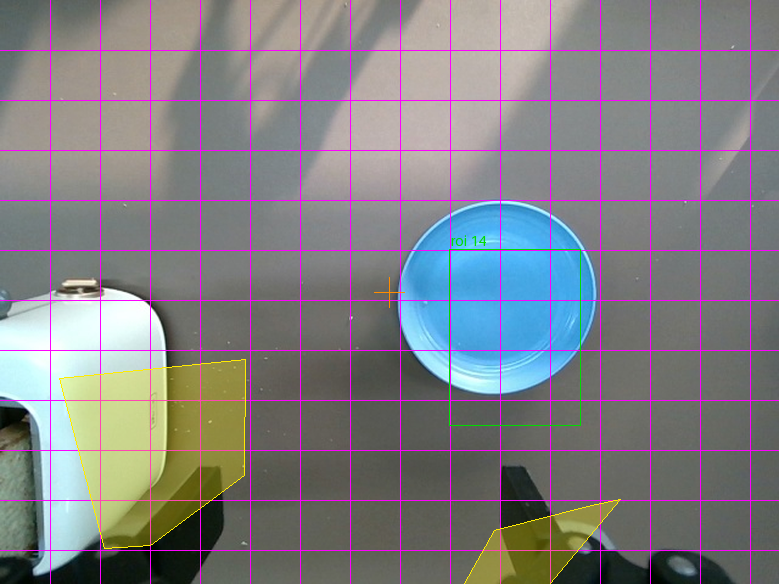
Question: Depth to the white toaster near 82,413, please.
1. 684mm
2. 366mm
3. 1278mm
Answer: 2

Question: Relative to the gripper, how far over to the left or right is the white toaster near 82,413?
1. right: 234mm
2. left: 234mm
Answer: 2

